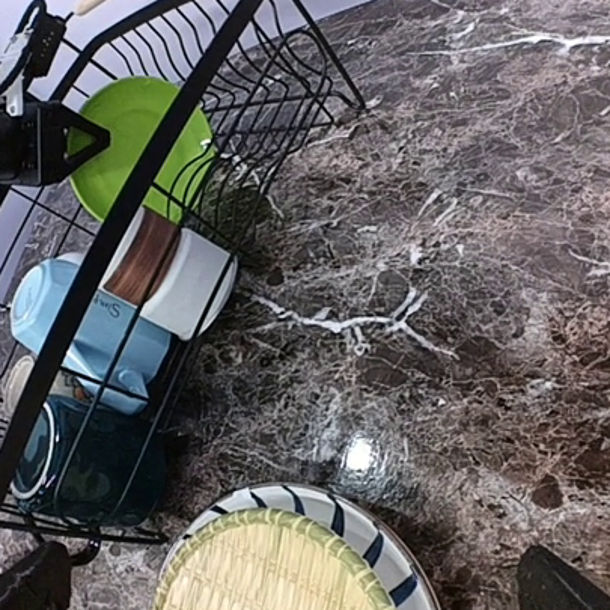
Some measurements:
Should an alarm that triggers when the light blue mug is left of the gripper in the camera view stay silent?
No.
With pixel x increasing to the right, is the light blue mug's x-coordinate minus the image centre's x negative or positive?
Negative.
